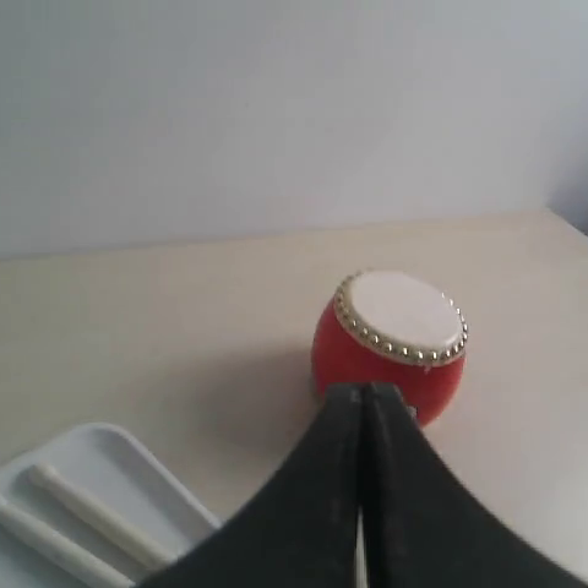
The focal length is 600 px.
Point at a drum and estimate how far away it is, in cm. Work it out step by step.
Pixel: (391, 339)
Edges: (319, 323), (465, 364)
Size in the image = √((465 - 319)² + (364 - 323)²) = 152 px
Actual size ≈ 13.2 cm
Distance = focal length × actual size / size in the image = 600 × 13.2 / 152 = 52.1 cm
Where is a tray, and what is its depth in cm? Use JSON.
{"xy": [108, 459], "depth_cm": 45.0}
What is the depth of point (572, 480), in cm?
55.7
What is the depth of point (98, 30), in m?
0.49
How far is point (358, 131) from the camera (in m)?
0.72
